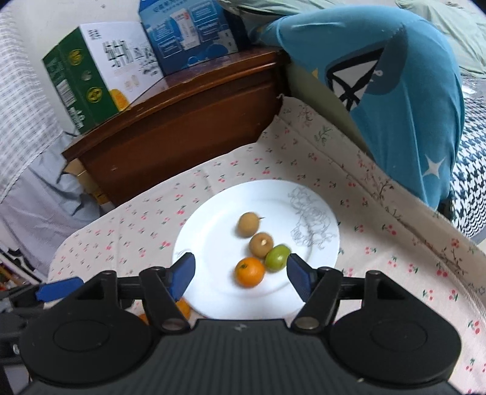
| width of the orange citrus at 248,270 (centimetres) | 3.2 |
| depth of the green fruit at 275,261 (centimetres) | 22.6 |
| sensor-to-white plate distance (centimetres) | 27.4 |
| the blue carton camera depth (centimetres) | 44.7 |
